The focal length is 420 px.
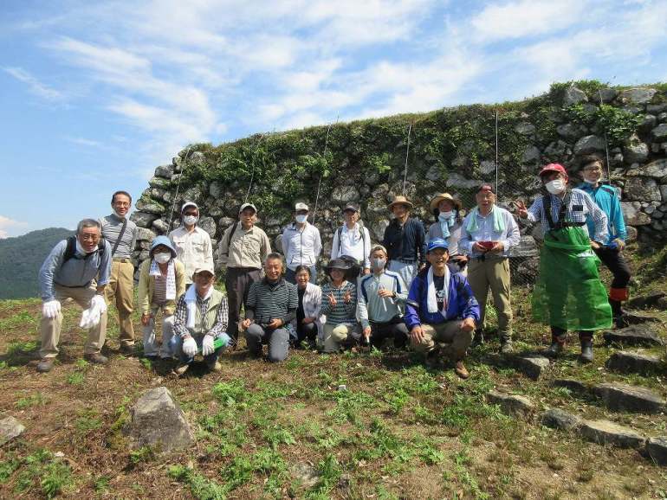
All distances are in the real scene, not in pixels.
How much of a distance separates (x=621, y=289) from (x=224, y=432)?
5236 mm

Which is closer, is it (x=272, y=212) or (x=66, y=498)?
(x=66, y=498)

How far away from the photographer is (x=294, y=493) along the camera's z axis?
3.14 m

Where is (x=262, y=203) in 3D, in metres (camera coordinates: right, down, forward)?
(-1.95, -1.26, 11.55)

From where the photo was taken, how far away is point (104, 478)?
330 centimetres

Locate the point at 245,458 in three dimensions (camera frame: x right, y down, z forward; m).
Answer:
(-0.71, 1.69, 3.43)

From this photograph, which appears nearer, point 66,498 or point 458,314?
point 66,498

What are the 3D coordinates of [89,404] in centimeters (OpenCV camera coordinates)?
(-252, 160, 438)

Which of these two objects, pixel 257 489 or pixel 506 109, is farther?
pixel 506 109

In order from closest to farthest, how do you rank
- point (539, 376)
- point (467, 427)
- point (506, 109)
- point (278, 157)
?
point (467, 427), point (539, 376), point (506, 109), point (278, 157)

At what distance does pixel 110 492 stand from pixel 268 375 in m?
2.39

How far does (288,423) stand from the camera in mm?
4043

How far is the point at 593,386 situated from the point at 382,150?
25.2 feet

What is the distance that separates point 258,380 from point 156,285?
2.06 m

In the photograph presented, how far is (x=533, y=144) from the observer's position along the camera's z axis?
370 inches

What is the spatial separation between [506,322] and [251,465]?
3.76 m

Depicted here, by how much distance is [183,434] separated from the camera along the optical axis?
12.1 ft

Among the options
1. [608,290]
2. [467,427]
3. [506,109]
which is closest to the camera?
[467,427]

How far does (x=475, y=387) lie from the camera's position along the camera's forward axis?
4699 mm

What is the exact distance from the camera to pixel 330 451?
3617 millimetres

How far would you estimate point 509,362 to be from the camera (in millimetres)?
5281

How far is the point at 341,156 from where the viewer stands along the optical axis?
443 inches

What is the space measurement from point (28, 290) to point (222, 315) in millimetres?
60150
